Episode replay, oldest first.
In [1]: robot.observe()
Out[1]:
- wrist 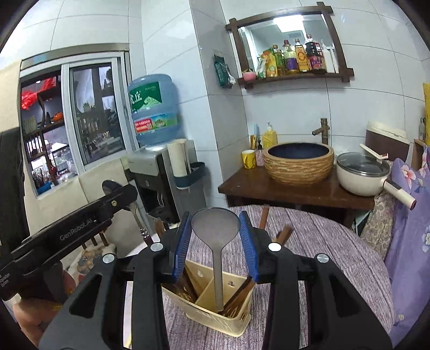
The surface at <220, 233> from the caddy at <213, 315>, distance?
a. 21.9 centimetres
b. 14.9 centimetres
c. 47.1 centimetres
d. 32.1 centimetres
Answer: b
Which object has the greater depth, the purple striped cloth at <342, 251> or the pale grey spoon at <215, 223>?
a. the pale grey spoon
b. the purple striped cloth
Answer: b
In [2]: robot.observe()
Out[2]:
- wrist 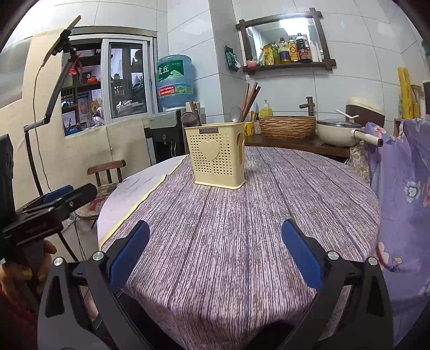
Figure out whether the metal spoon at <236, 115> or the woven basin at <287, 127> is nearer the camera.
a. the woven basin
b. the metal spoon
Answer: b
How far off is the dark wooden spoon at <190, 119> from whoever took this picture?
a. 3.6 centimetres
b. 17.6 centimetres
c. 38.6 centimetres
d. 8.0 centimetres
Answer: c
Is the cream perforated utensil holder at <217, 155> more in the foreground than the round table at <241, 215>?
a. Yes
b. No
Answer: b
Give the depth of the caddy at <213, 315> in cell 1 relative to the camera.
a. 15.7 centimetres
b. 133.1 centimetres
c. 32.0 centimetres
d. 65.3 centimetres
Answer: a
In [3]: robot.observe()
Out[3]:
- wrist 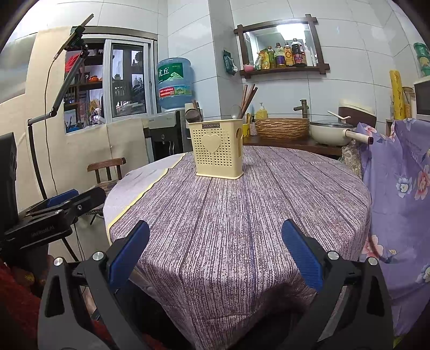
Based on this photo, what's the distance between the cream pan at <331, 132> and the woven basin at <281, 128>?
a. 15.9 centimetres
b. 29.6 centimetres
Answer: b
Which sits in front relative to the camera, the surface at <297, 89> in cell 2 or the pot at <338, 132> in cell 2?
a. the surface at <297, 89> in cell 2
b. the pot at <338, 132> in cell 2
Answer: b
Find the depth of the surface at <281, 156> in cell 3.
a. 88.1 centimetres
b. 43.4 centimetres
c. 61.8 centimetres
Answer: c
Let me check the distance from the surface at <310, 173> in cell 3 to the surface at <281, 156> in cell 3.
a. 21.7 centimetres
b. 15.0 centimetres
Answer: a
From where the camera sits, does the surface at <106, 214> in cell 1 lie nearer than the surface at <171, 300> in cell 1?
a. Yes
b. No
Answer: a
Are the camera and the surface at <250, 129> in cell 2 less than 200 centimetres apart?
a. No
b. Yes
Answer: b
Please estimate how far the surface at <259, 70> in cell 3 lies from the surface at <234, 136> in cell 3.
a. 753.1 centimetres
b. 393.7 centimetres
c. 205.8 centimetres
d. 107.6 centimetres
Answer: d
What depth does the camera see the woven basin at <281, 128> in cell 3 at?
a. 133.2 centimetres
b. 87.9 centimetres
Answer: b
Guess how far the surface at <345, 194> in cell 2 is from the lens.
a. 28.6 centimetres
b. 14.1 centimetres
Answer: a
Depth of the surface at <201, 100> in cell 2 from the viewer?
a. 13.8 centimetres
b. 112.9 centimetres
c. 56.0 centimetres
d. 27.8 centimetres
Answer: b
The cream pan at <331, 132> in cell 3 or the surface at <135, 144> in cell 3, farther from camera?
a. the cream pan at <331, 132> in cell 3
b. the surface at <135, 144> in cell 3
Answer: b
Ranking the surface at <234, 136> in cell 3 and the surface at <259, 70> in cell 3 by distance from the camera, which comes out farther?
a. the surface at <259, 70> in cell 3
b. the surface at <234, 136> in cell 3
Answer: a
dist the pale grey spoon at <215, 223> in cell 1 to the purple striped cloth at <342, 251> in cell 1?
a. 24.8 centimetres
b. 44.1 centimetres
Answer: b
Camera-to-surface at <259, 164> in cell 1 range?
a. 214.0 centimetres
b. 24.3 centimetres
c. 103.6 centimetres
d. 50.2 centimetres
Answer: c
